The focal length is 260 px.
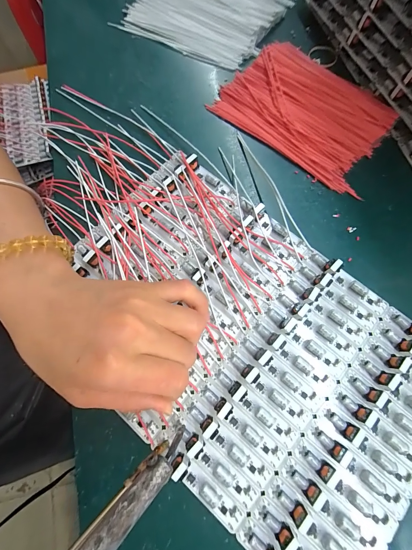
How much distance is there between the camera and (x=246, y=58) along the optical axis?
0.909ft

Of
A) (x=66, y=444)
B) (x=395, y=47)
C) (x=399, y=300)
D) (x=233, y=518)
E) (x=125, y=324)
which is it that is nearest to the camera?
(x=125, y=324)

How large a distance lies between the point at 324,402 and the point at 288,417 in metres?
0.029

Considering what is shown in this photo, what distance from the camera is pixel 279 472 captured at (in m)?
0.174

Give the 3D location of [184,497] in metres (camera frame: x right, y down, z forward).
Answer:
(-0.014, 0.148, 0.172)

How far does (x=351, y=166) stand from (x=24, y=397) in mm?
430

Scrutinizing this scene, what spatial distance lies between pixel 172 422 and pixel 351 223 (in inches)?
8.50

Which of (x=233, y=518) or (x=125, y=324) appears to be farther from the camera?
(x=233, y=518)

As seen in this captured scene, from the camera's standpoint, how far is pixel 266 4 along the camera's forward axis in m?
0.281

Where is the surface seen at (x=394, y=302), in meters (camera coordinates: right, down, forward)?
(0.150, 0.022, 0.206)

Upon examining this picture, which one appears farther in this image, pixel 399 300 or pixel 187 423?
pixel 399 300

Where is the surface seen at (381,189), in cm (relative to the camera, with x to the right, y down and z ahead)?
(15.9, -7.7, 23.5)

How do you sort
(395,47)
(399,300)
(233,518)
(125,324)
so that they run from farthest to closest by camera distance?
(395,47), (399,300), (233,518), (125,324)

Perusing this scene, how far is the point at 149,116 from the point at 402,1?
23.6cm

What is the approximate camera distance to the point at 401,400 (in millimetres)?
185

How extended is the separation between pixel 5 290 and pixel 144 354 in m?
0.095

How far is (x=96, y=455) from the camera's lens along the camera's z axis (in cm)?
17.9

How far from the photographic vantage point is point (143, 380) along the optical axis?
0.445 feet

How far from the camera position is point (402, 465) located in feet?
0.572

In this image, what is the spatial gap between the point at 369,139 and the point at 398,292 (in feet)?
0.461

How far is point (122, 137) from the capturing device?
0.247 metres

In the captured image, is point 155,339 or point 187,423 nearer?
point 155,339

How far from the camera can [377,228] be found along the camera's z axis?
0.224 metres
